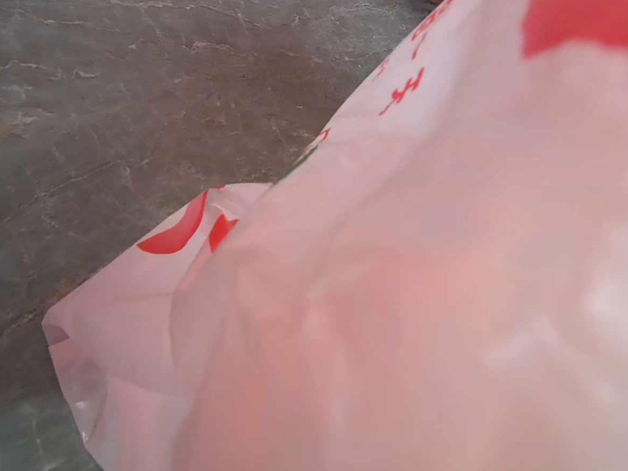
(1) What's the depth of pixel (86, 134) in this frame? Report lengths in inches.
Solution: 8.4
(2) If you stretched a string from pixel (108, 146) straight to pixel (48, 398), how long would it be? Report lengths in inches.
Solution: 5.4
(3) How far is pixel (86, 134) from pixel (106, 235)? Report lengths in inches.
Solution: 2.6
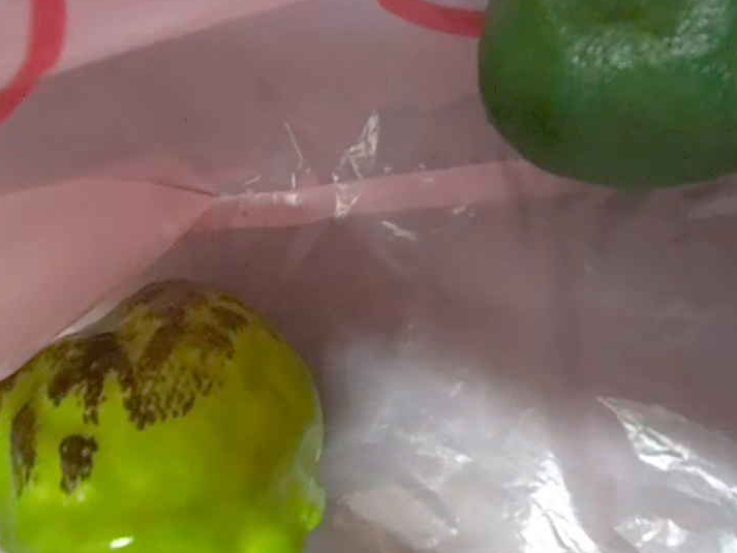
(4) What's the depth of pixel (682, 173) in this frame? Report lengths in inches.
Solution: 5.3
(5) If you stretched a string from pixel (607, 304) straight to pixel (604, 521), how long would it be? Report lengths in inches.
Solution: 2.0
(6) How far is pixel (682, 173) from pixel (459, 430)? Report lengths in inches.
Solution: 3.2
